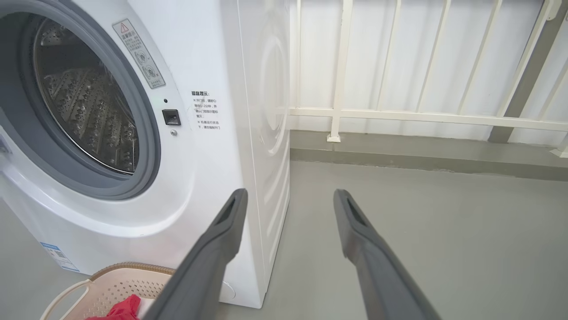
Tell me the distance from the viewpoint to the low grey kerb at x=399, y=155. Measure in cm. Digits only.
106.2
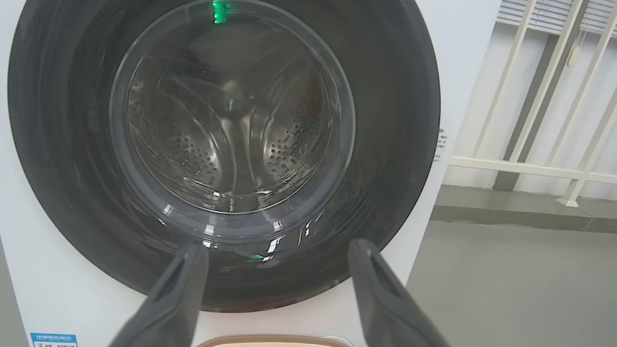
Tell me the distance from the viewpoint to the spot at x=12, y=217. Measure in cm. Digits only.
41.0
